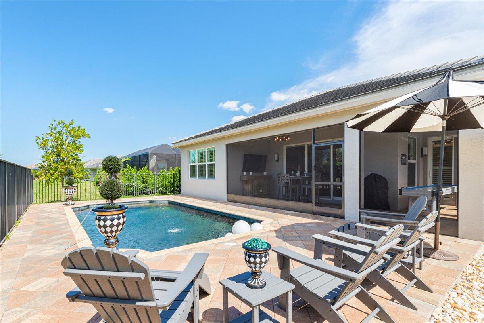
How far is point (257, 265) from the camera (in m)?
1.619
